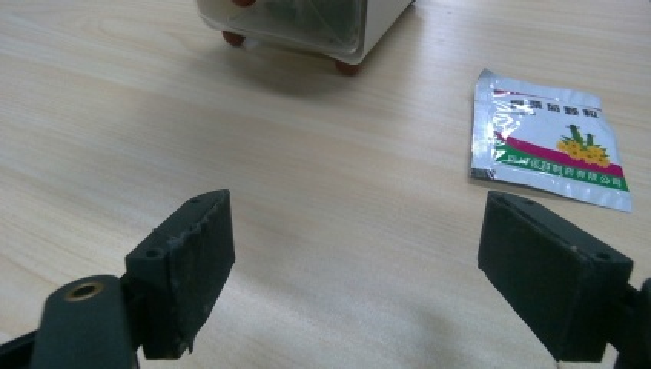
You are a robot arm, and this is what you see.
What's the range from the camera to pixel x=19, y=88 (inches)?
about 8.6 inches
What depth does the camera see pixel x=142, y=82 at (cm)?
about 21.9 centimetres
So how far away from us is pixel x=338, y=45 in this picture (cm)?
about 19.2 centimetres
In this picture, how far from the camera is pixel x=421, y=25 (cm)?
about 26.0 centimetres
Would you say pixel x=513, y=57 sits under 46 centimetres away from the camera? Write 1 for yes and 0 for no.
1
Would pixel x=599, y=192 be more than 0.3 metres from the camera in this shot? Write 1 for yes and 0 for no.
0
